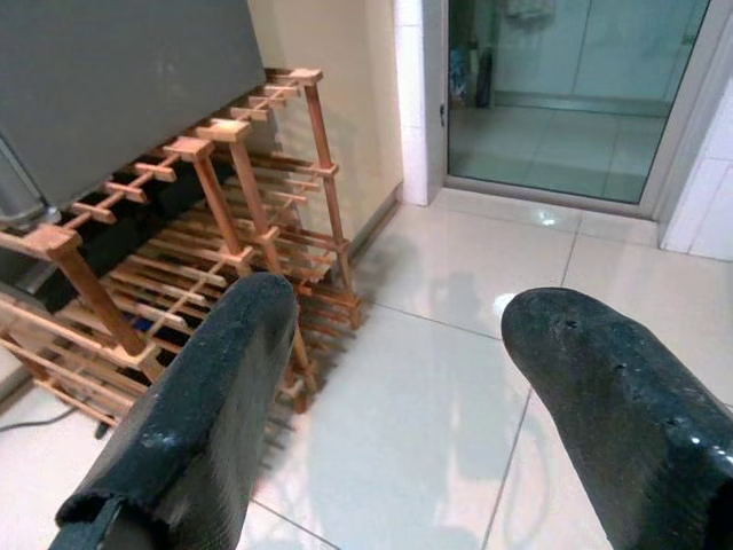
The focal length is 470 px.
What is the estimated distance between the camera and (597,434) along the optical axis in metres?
0.074

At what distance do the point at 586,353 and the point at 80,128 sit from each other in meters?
0.561

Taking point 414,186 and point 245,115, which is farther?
point 414,186

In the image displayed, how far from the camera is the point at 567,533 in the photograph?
0.741 metres

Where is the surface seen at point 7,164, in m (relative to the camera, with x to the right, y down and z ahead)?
(-0.344, -0.102, 0.442)

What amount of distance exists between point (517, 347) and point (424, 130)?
1190 mm

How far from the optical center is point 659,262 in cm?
111.3

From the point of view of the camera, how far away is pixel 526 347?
0.095 metres

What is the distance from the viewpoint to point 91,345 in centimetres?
58.5

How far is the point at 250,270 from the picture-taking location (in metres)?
0.705

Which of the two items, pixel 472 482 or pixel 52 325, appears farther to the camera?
pixel 472 482

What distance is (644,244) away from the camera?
3.827 feet

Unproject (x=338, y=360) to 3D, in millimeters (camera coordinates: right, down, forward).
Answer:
(-63, 201, 1036)

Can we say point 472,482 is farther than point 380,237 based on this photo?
No

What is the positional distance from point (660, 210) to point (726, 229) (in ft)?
0.496

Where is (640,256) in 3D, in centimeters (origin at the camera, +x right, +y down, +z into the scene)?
(67.6, -3.5, 113.8)

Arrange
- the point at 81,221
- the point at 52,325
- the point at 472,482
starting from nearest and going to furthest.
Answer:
the point at 81,221
the point at 52,325
the point at 472,482

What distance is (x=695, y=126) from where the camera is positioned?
0.992m

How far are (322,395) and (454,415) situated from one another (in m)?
0.273

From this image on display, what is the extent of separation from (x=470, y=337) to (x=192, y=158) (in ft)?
2.309

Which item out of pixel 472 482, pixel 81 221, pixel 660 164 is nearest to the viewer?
pixel 81 221

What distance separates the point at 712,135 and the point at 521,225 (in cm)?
47.2

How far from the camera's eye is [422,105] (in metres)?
1.179
